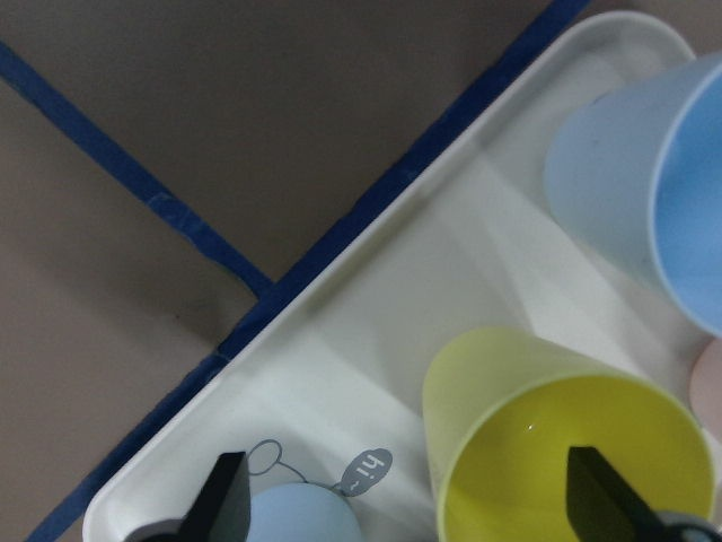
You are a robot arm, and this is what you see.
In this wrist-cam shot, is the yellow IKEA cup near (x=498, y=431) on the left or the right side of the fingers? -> right
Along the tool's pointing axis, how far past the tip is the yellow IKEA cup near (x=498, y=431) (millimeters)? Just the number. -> 50
